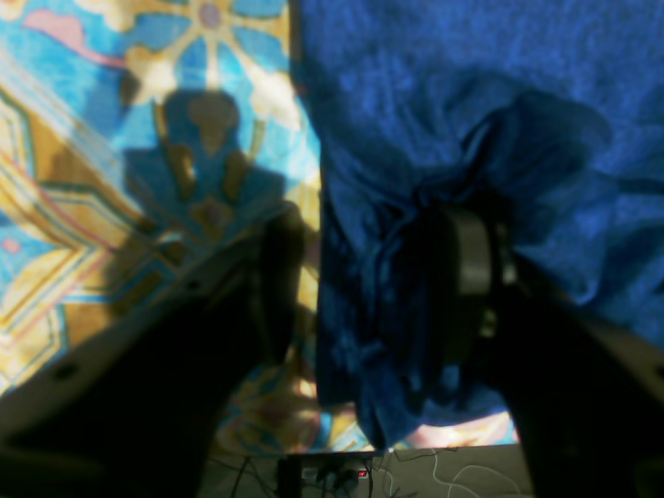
### Is the distance from the camera to pixel (457, 348) smaller than the distance from the camera to pixel (15, 427)?
No

### Is the distance from the camera to pixel (340, 443) smaller than the distance from the camera to pixel (577, 68)?
No

### Is the distance from the camera to pixel (250, 277) smaller than the distance from the camera to pixel (624, 292)?
Yes

### Depth to pixel (602, 342), please. [cm]
5.9 cm

### Distance of pixel (624, 292) relative to pixel (577, 68)? [cm]
7.4 cm

### need distance pixel (602, 342) to pixel (457, 348)
[cm]
3.5 cm

